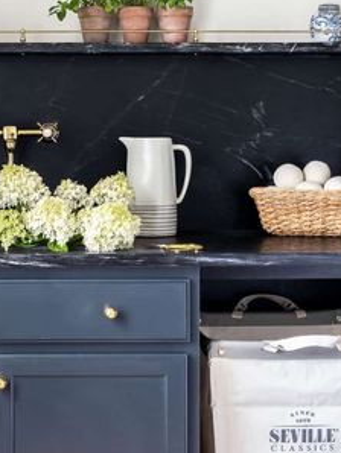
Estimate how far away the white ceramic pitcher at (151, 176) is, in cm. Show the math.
Endpoints: (126, 172), (191, 172)
Actual span ≈ 17.8 cm
Span in pixels = 191 - 126 = 65 px
Focal length ≈ 1070 px
Distance from the camera = focal length · actual span / span in pixels = 1070 · 17.8 / 65 = 293.0 cm
